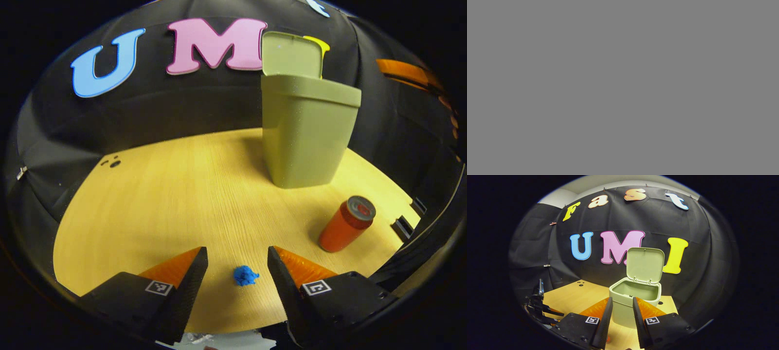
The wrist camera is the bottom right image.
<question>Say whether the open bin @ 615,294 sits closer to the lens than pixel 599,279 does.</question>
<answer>yes</answer>
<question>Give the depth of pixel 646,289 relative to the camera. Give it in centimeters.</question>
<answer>40.8 centimeters.</answer>
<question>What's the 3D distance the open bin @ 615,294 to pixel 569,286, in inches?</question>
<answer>About 29.5 inches.</answer>
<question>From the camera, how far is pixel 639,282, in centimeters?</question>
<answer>The camera is 41.2 centimeters from pixel 639,282.</answer>
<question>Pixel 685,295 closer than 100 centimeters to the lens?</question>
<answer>yes</answer>
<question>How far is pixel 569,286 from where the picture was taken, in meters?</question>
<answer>The camera is 0.697 meters from pixel 569,286.</answer>
